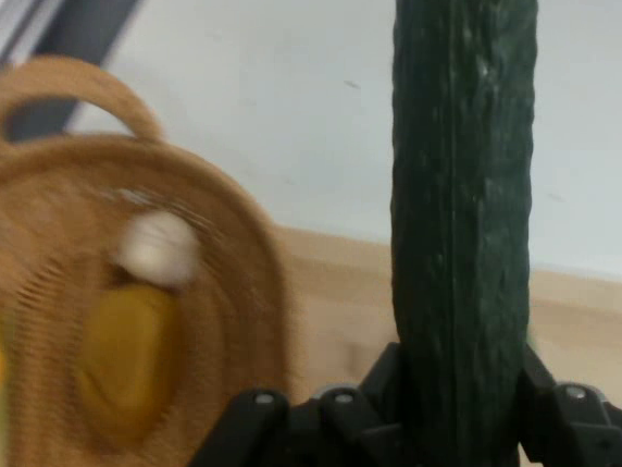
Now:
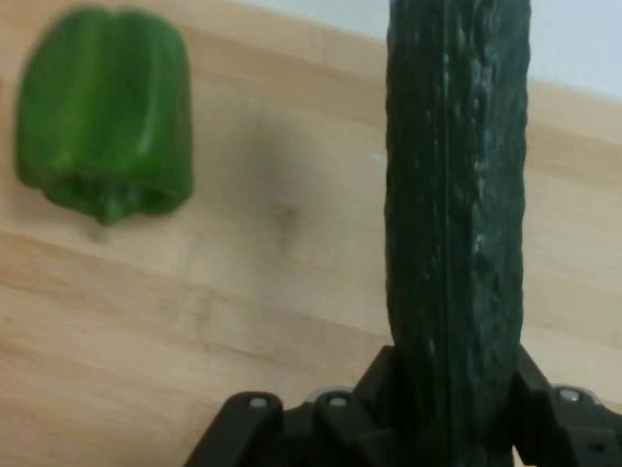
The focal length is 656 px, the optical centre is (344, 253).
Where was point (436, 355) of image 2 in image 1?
moved
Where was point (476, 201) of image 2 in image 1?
moved
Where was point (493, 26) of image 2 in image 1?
moved
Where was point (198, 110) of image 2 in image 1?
hidden
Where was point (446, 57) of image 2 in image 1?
moved
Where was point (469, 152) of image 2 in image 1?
moved
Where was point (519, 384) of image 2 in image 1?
on the gripper
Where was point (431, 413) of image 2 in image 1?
moved
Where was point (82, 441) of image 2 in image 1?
out of view
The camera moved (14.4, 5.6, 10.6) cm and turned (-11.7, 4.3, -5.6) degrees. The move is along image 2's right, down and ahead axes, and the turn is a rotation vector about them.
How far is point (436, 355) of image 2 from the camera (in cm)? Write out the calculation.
Match in image 1: it moved, so can't triangulate
Depth by eye ~ 15.1 cm
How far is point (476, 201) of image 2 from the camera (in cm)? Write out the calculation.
Match in image 1: it moved, so can't triangulate
Depth by eye ~ 14.5 cm
